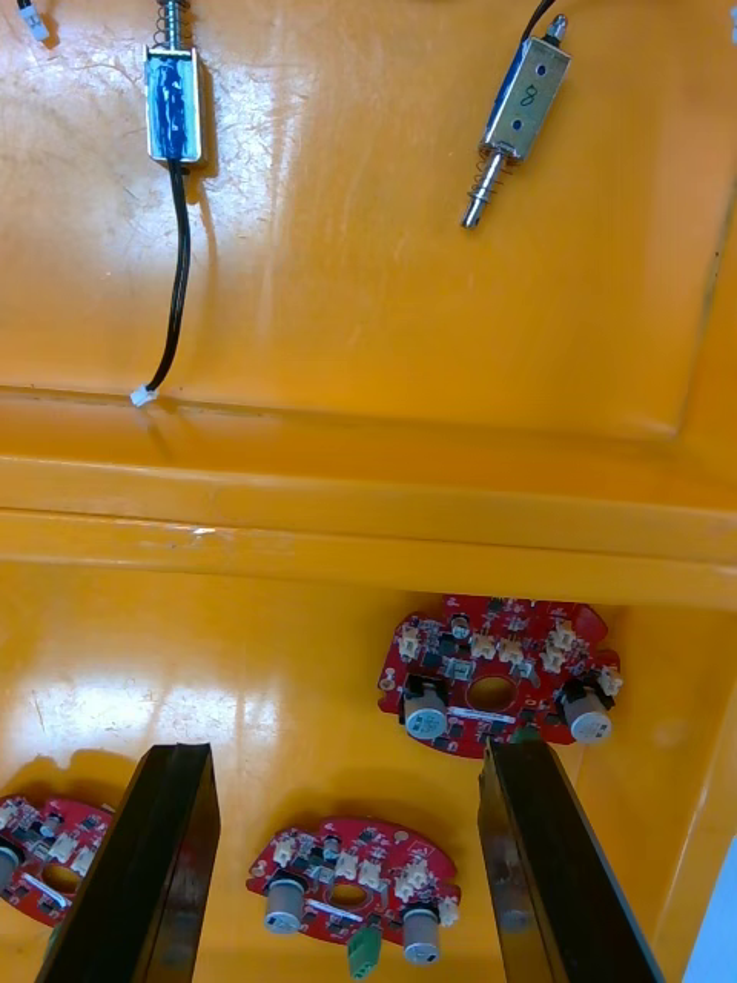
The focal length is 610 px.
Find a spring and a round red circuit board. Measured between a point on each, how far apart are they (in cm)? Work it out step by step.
Spring: at (175, 25), depth ≈ 17.4 cm
Round red circuit board: at (375, 862), depth ≈ 25.5 cm
Offset across the image ≈ 30.2 cm
Depth offset = 25.5 - 17.4 = 8.1 cm
Straight-line distance = sqrt(offset across the image^2 + depth offset^2) = sqrt(30.2^2 + 8.1^2) = 31.3 cm
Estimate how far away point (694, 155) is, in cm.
19.6
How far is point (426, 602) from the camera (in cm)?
23.1
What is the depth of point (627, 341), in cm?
21.2
